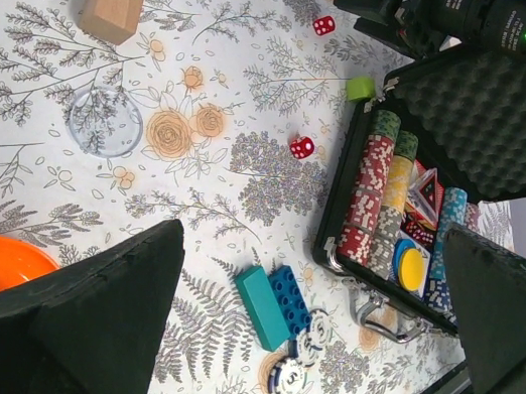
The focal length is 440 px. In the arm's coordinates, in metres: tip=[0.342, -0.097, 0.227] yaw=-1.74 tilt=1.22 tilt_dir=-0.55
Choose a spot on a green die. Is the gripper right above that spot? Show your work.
Green die: pixel (360, 88)
Spot straight below the gripper: (86, 241)
Error right in the image ≈ 0.276 m
Error up in the image ≈ 0.186 m
Image right, in the arm's axes = (cos(yaw), sin(yaw)) = (cos(-1.74), sin(-1.74)) = (-0.168, -0.986)
Image up, in the arm's axes = (-sin(yaw), cos(yaw)) = (0.986, -0.168)
Move = error right * image right + error up * image up = 0.276 * (-0.168, -0.986) + 0.186 * (0.986, -0.168) = (0.137, -0.303) m
Goal = tip + move = (0.342, -0.097) + (0.137, -0.303) = (0.479, -0.400) m
Distance to move = sqrt(0.137^2 + (-0.303)^2) = 0.333 m
Lined up (within 0.02 m)? 0.333 >= 0.02, so no
